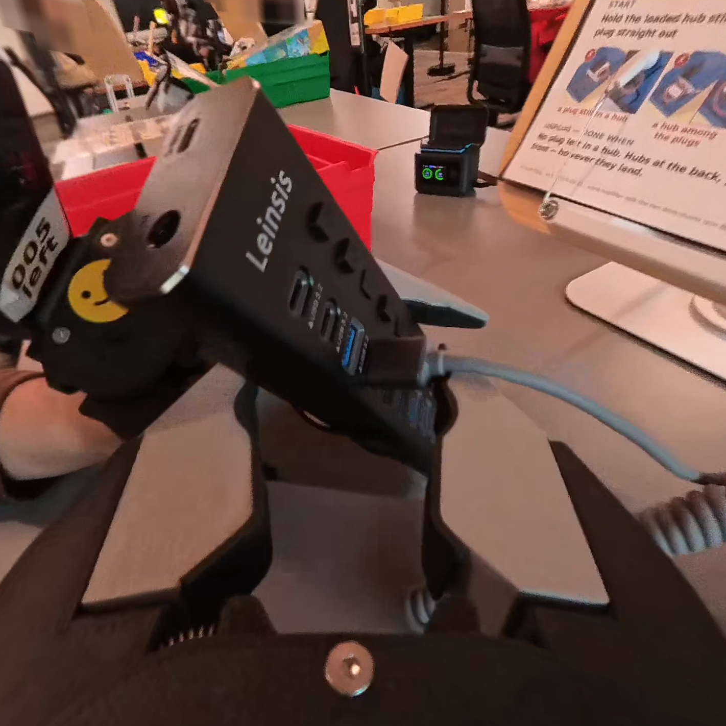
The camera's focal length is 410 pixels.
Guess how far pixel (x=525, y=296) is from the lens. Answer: 14.4 inches from the camera.
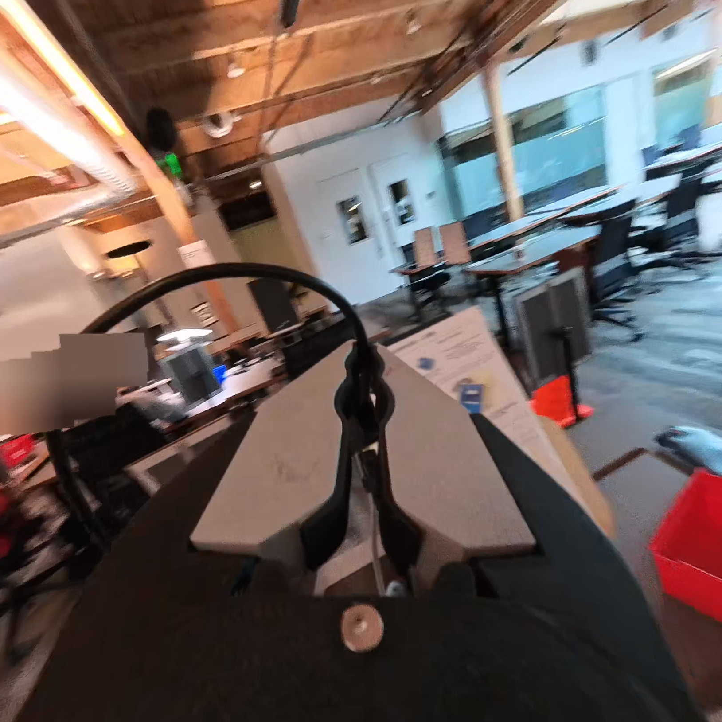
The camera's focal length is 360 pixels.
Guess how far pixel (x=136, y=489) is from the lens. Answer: 80.6 inches from the camera.
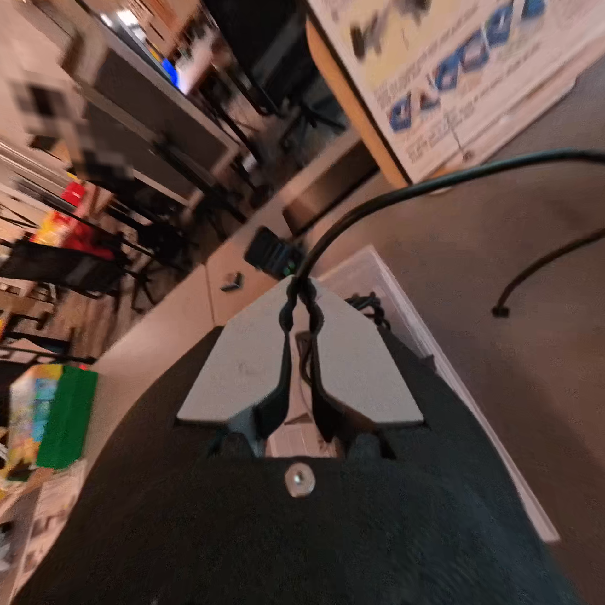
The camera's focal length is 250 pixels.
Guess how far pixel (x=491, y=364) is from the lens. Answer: 11.4 inches from the camera.
